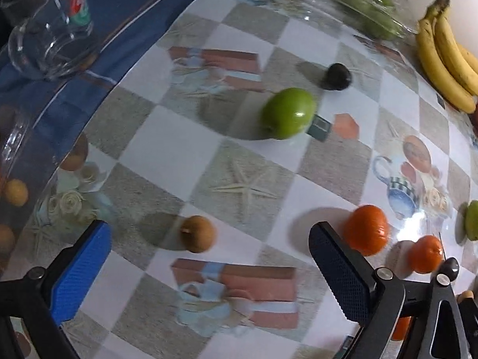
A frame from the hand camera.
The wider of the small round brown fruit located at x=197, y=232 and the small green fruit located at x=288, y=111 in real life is the small green fruit.
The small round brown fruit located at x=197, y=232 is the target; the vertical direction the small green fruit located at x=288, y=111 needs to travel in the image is down.
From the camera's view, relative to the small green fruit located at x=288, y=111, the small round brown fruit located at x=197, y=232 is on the left.
